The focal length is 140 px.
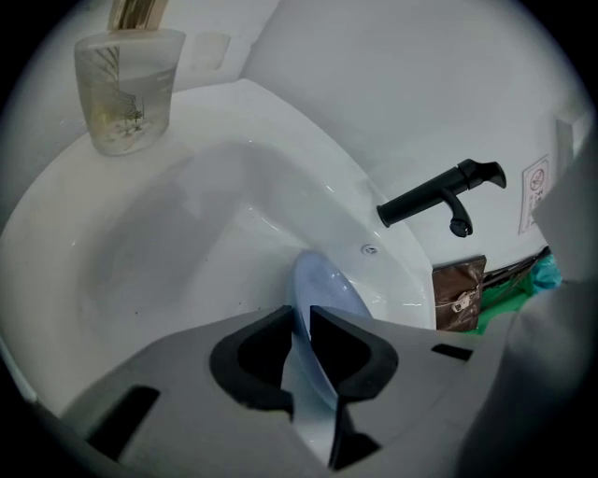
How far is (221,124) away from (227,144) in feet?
0.09

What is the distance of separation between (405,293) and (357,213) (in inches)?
10.38

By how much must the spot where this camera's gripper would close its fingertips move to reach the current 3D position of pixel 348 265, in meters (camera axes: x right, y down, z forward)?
(0.088, 0.000, 0.152)

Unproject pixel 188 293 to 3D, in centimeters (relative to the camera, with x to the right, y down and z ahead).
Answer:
(-12.7, 6.4, 13.1)

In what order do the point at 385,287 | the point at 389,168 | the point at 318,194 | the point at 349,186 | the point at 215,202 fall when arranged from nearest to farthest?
1. the point at 215,202
2. the point at 318,194
3. the point at 349,186
4. the point at 389,168
5. the point at 385,287

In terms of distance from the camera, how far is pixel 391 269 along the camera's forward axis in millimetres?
251

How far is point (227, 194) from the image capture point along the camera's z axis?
168 millimetres

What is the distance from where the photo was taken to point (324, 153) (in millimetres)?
193

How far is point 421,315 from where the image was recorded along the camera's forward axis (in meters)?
0.27

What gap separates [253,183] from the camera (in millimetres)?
178

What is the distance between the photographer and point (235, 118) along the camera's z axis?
0.12 m

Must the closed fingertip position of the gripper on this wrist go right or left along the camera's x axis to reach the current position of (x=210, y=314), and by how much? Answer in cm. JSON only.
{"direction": "left", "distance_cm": 11.3}

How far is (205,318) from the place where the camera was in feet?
0.44

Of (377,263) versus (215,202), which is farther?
(377,263)

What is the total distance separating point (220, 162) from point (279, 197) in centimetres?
8.9

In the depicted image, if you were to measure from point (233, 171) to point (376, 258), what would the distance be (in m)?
0.27

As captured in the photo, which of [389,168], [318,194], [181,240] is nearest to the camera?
[181,240]

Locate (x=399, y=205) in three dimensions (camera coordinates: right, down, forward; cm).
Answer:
(16.9, -5.5, 20.5)

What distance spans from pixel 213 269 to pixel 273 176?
13.9 centimetres

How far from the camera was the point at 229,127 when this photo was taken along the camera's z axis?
11.7 cm

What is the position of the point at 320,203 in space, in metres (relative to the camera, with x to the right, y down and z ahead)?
(0.029, -0.049, 0.191)

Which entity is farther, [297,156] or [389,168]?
[389,168]

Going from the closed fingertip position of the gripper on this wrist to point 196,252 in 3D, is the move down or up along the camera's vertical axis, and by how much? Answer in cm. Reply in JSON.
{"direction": "up", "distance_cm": 3.6}

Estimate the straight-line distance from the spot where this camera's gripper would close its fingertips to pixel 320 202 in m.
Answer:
0.13

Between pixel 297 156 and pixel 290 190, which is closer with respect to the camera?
pixel 297 156

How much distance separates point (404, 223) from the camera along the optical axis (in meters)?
0.29

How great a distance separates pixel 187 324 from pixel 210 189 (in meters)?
0.16
